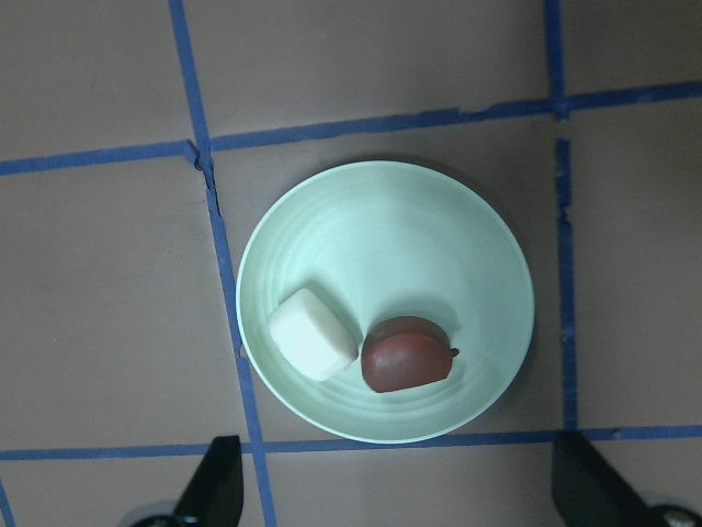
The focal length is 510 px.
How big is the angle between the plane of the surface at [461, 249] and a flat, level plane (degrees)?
approximately 14 degrees

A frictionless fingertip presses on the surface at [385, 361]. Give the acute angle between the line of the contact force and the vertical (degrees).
approximately 3 degrees

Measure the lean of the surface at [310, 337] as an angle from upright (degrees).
approximately 67 degrees

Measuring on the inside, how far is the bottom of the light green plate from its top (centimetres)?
approximately 2 cm

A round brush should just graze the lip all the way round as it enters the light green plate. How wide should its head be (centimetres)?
approximately 19 cm

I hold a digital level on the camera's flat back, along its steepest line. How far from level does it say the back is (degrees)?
approximately 15 degrees

